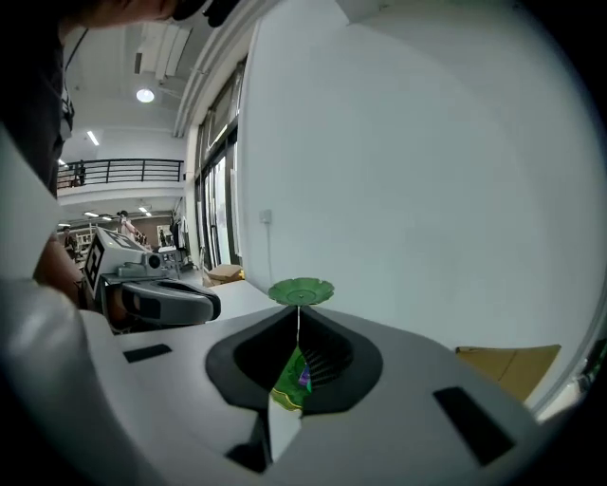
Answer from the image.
> Compare the depth of point (217, 152) and the dish seen at (300, 290). Which is farther? Use a full sentence.
Between point (217, 152) and the dish seen at (300, 290), the one lying at greater depth is point (217, 152).
> How do point (236, 258) and point (204, 235) compare, which is closer to the camera? Use a full sentence.
Of point (236, 258) and point (204, 235), the lower depth value goes to point (236, 258).
> Find the depth of point (259, 192). In m, please. Tell me briefly.
From the lens, point (259, 192) is about 0.96 metres away.
> From this vantage point, how far off is point (264, 271), in m? Tell me briefly.
The distance from the camera to point (264, 271) is 1.02 metres.
